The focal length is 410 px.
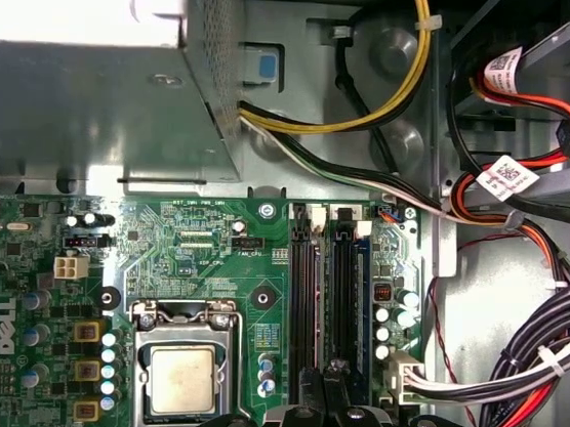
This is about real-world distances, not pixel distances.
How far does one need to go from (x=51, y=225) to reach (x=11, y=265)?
0.087 feet

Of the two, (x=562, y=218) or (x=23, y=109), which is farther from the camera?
(x=562, y=218)

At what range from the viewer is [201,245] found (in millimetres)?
201

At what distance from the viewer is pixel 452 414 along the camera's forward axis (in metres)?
0.212

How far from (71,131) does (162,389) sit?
0.130 metres

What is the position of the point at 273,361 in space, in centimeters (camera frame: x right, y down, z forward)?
(-0.6, 7.3, 19.8)

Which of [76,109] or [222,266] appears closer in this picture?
[76,109]

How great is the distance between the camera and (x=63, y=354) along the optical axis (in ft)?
0.635

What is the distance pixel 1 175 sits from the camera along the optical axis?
0.645ft

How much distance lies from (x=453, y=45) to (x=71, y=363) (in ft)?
0.827

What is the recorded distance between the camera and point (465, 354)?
0.219 m

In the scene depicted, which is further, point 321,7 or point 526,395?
point 321,7

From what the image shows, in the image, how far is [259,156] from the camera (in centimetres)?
21.5

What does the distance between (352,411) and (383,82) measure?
0.573 feet

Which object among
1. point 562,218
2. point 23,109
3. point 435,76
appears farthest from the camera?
point 435,76

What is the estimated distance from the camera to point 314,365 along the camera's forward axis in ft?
0.640

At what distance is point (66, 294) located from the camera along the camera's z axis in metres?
0.196

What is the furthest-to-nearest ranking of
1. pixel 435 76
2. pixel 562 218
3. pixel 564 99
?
pixel 435 76 → pixel 564 99 → pixel 562 218

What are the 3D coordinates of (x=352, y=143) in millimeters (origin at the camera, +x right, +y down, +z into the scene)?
(36, -37, 217)

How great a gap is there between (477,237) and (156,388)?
0.184 m

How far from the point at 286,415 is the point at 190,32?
0.089 metres

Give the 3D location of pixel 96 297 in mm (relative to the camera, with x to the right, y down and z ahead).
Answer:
(-91, 41, 197)

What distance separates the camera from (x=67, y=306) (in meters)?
0.196
